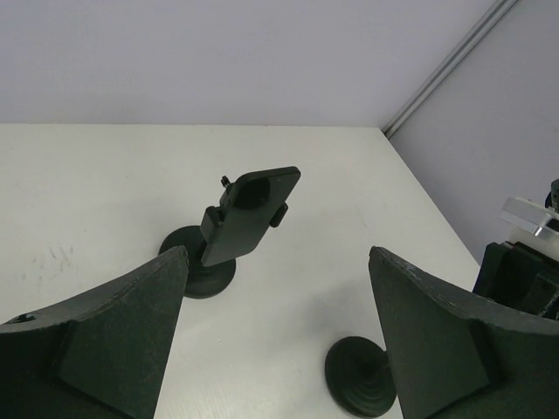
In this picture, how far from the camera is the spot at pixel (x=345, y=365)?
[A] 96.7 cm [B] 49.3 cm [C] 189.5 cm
B
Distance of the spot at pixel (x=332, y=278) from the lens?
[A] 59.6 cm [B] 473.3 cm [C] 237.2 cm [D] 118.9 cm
A
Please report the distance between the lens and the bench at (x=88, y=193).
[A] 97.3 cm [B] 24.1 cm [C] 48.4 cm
C
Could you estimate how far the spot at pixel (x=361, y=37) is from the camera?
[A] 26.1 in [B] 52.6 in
A
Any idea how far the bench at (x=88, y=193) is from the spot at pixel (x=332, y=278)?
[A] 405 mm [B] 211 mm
A
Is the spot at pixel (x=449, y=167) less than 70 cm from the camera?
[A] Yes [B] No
B
